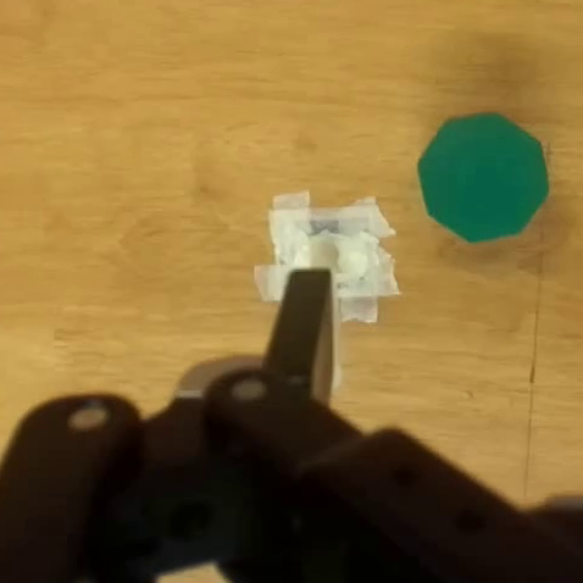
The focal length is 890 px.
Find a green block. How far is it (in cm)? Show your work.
Pixel: (482, 160)
Opposite edges: (430, 141), (534, 212)
Span in pixels = √((534 − 430)² + (212 − 141)²) = 126 px
True span ≈ 3.7 cm
Distance from the camera = focal length × true span ÷ span in pixels = 890 × 3.7 ÷ 126 = 26.1 cm
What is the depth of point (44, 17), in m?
0.301
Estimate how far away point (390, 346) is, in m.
0.310
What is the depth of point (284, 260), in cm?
30.7
